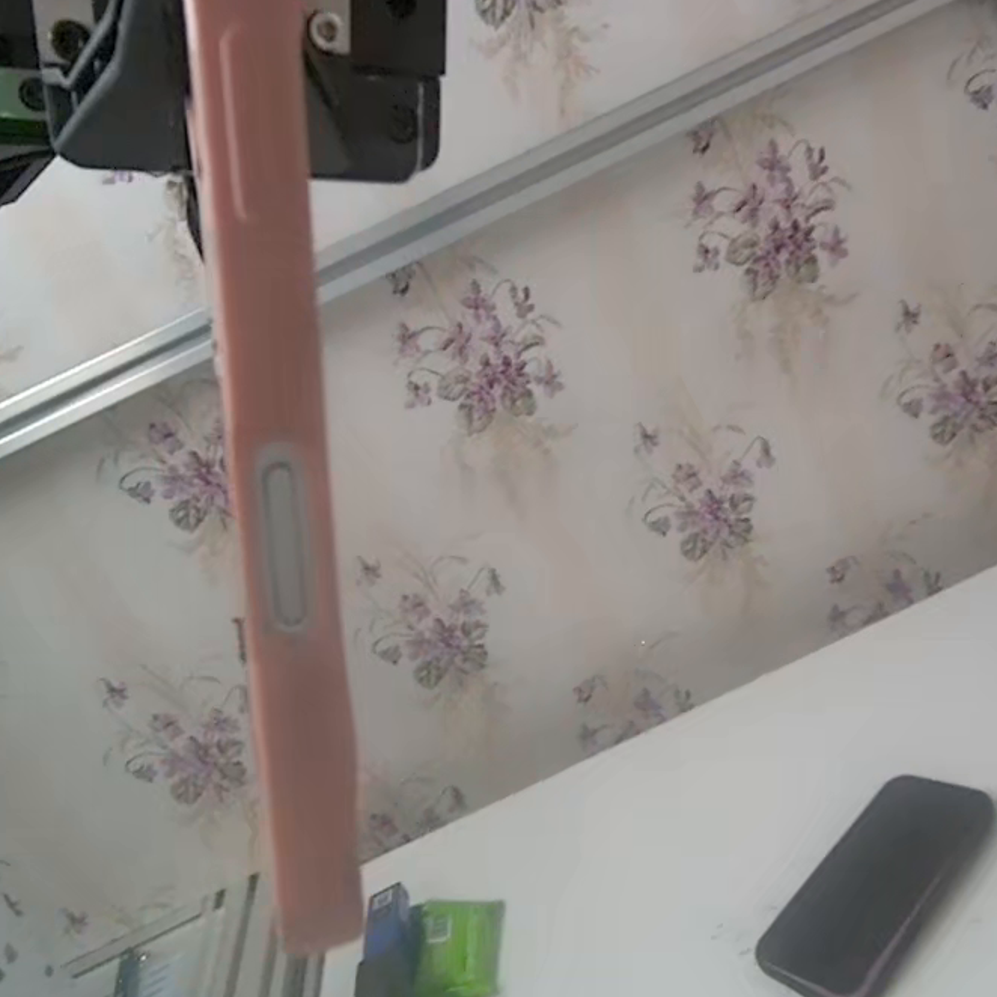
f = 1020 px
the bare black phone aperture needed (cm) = 6
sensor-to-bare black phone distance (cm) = 54
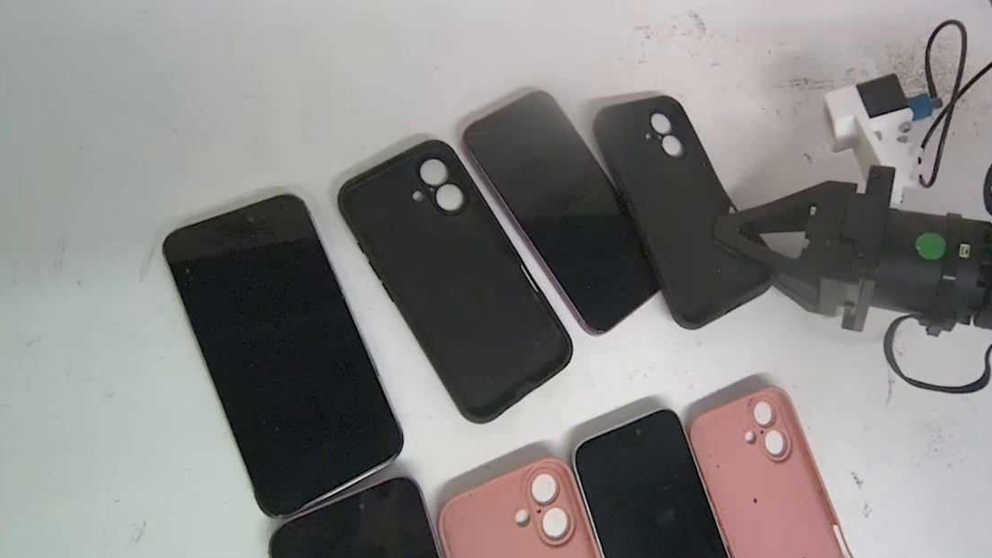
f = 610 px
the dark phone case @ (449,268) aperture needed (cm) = 7
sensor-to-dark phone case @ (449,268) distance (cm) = 35
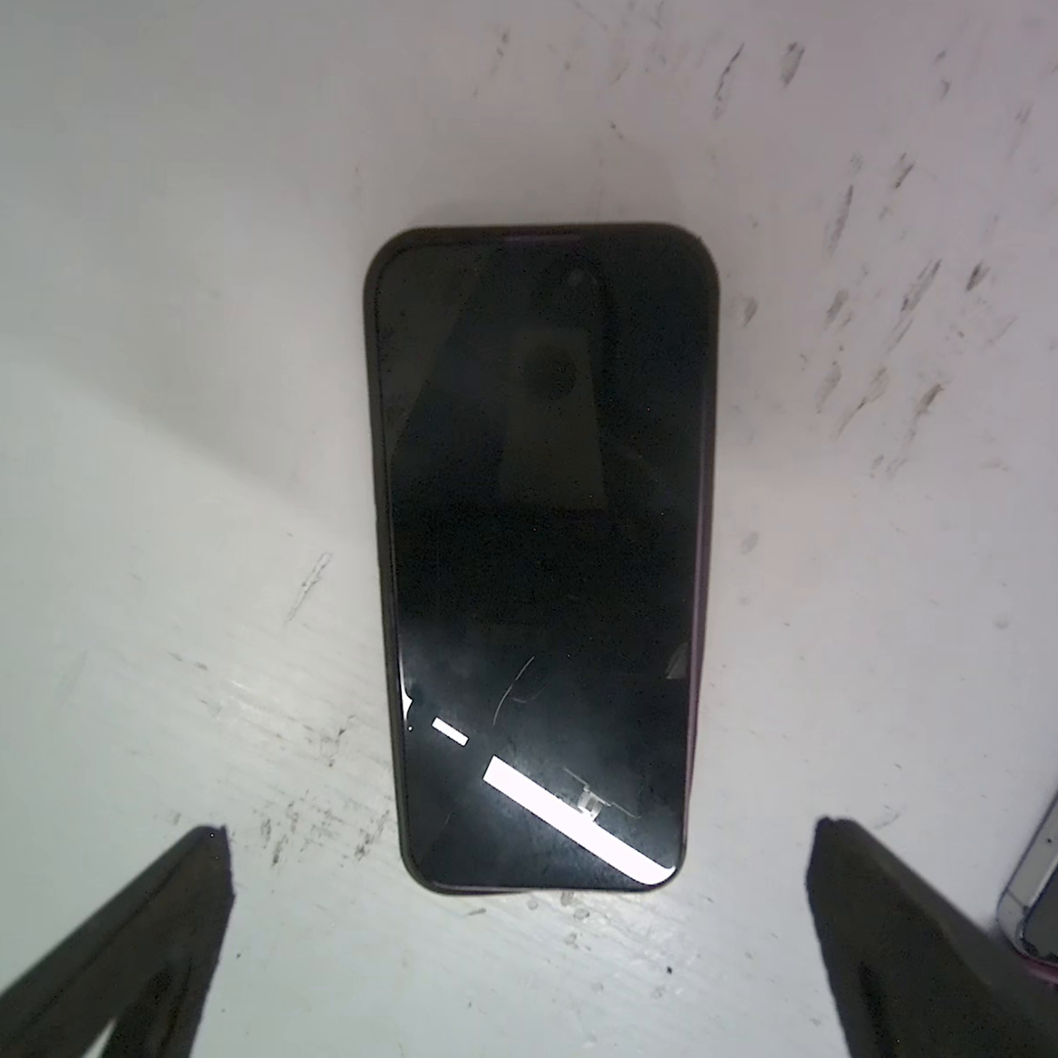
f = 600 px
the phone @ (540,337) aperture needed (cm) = 8
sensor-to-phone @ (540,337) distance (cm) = 13
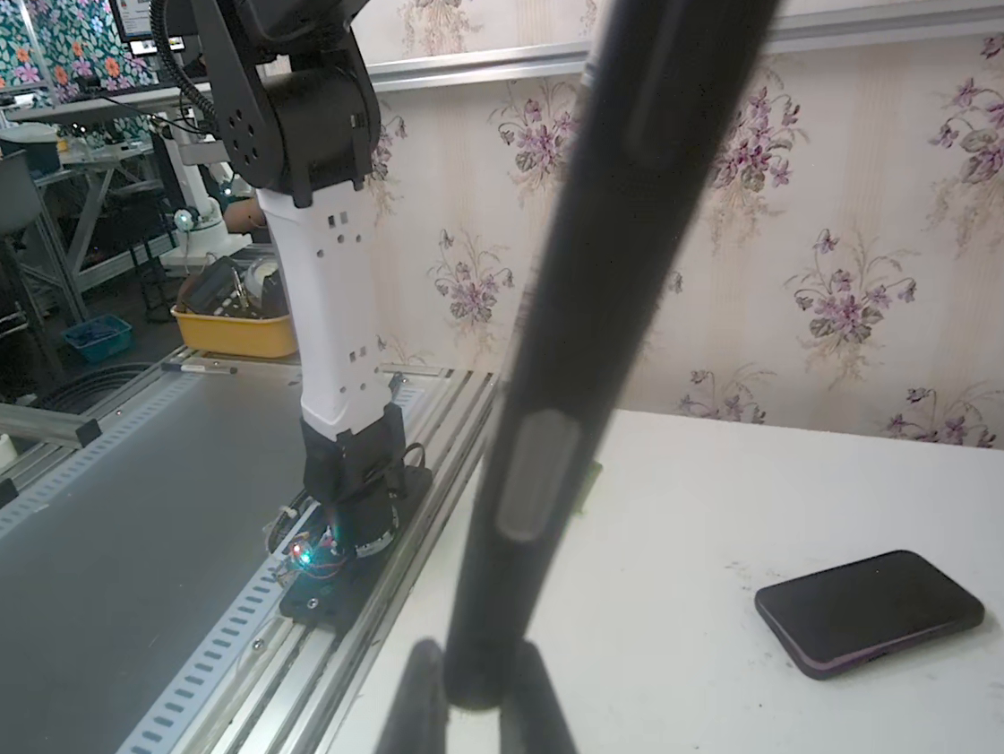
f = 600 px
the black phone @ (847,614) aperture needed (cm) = 7
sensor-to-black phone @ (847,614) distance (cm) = 46
